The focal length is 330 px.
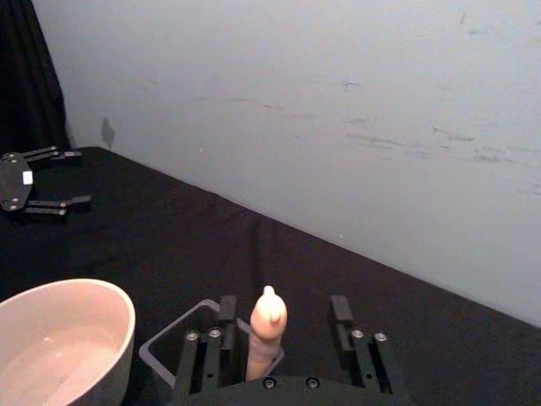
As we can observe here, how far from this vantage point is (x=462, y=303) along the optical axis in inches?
14.74

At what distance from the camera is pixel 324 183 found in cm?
45.8

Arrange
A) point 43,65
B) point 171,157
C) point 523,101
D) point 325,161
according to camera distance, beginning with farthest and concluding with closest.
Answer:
point 43,65
point 171,157
point 325,161
point 523,101

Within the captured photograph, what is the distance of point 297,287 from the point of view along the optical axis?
39.7 centimetres

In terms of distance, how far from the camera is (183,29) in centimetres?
51.3

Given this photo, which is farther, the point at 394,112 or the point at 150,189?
the point at 150,189

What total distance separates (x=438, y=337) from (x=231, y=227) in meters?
0.302

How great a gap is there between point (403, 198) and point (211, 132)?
1.071 feet

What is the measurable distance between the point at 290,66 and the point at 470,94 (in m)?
0.209

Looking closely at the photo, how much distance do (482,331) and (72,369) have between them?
0.395m

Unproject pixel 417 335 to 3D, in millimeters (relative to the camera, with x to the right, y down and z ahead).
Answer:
(151, 134, 336)

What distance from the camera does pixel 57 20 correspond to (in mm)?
737

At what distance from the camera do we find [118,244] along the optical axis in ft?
1.549

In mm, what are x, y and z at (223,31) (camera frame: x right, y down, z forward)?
(-64, -242, 466)

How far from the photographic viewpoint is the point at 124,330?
11.09 inches

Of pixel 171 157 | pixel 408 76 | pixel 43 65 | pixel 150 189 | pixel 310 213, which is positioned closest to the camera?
pixel 408 76

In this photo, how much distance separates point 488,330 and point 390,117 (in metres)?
0.247

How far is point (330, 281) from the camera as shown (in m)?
0.406

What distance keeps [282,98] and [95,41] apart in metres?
0.476

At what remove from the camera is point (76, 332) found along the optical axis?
0.308m

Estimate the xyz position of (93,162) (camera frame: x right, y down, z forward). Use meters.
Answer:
(-0.390, -0.090, 0.736)

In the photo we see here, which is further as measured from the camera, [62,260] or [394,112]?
[62,260]

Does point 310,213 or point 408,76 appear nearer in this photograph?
point 408,76
